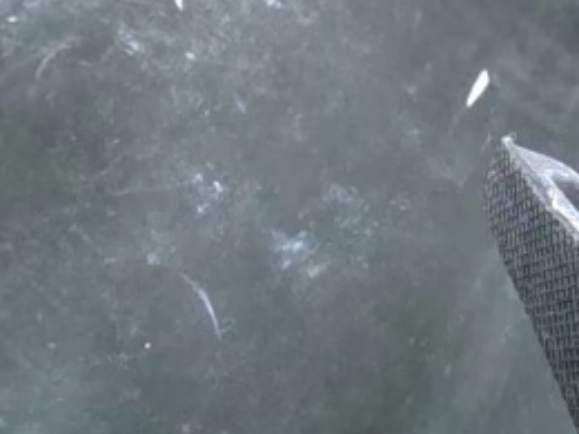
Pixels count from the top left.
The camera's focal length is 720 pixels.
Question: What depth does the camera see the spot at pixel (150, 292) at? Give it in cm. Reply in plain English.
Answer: It's 25.4 cm away.

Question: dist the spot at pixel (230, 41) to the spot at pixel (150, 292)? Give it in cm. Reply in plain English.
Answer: ~11.0 cm

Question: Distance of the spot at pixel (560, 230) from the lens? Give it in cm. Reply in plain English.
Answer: It's 10.7 cm away.

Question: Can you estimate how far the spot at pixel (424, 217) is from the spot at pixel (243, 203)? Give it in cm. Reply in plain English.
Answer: 8.3 cm or so.

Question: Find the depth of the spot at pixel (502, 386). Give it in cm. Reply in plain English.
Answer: Approximately 31.4 cm.

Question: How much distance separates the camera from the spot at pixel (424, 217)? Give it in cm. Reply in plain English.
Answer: 31.8 cm, roughly.

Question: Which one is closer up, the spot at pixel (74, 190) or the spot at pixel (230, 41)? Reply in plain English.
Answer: That's the spot at pixel (74, 190).

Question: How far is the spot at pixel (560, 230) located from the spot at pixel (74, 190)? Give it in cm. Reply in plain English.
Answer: Straight line: 18.2 cm.

